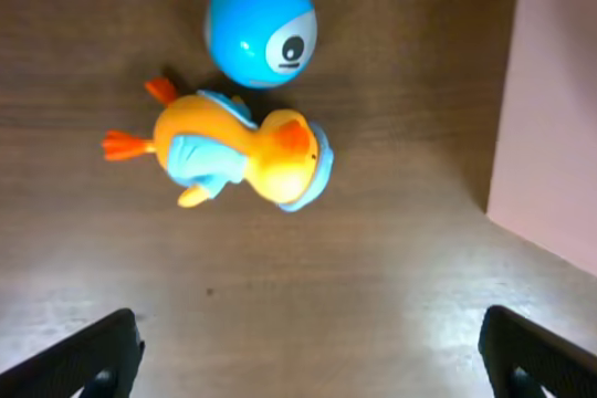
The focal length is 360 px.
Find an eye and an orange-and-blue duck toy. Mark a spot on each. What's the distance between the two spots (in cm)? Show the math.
Eye: at (293, 48), depth ≈ 18.1 cm
Orange-and-blue duck toy: at (234, 149), depth ≈ 19.3 cm
Gap in the image plane ≈ 5.9 cm
Depth gap = 19.3 - 18.1 = 1.2 cm
Straight-line distance = sqrt(gap in the image plane^2 + depth gap^2) = sqrt(5.9^2 + 1.2^2) = 6.0 cm
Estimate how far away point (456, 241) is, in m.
0.27
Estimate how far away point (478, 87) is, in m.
0.24
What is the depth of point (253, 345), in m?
0.28
